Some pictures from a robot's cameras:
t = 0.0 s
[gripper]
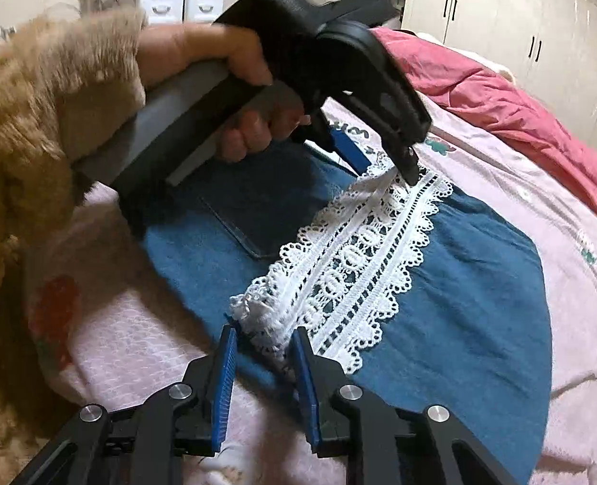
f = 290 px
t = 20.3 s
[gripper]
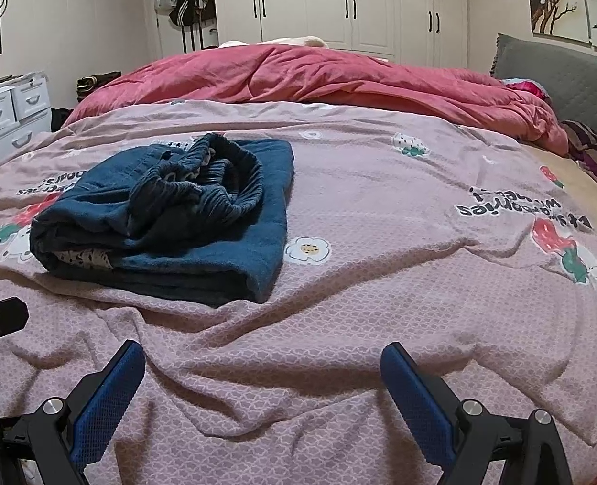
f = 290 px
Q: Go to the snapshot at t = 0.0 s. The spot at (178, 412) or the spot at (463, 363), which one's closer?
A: The spot at (178, 412)
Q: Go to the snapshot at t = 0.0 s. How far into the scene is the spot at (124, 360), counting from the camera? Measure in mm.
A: Approx. 123 millimetres
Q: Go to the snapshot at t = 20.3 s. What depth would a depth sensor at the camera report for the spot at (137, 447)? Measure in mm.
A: Approx. 87 millimetres
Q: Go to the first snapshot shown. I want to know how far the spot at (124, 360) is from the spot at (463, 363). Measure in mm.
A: Approx. 177 millimetres
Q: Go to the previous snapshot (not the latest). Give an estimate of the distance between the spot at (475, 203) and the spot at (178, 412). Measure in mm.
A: Approx. 256 millimetres
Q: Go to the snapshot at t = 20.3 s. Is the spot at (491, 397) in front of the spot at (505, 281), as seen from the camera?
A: Yes
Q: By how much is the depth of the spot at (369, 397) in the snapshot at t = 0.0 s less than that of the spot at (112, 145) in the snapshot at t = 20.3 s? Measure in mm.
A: 367 millimetres
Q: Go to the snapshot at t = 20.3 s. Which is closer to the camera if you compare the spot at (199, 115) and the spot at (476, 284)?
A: The spot at (476, 284)
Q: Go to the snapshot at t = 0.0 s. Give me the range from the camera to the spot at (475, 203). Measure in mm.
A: Approx. 220 millimetres
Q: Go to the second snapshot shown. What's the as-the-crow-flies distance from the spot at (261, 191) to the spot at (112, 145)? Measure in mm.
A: Approx. 404 millimetres
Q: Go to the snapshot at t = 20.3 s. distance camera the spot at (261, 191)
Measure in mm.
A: Approx. 223 millimetres
